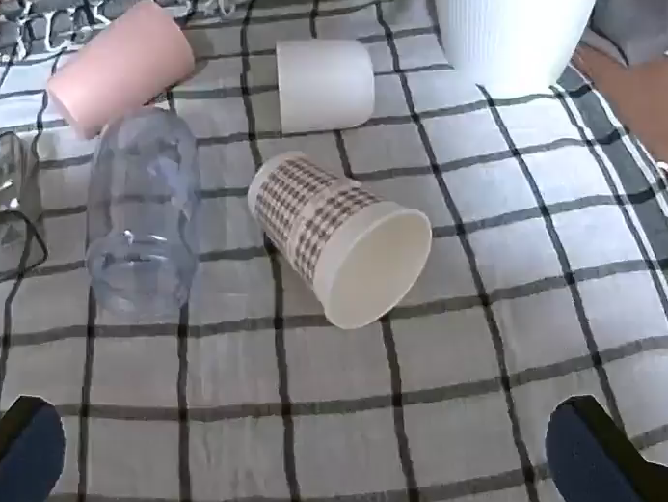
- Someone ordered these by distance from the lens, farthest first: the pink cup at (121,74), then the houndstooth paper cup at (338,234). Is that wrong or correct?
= correct
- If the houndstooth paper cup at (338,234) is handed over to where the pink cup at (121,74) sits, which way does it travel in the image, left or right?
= left
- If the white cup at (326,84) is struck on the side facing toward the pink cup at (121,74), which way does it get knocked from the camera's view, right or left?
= right
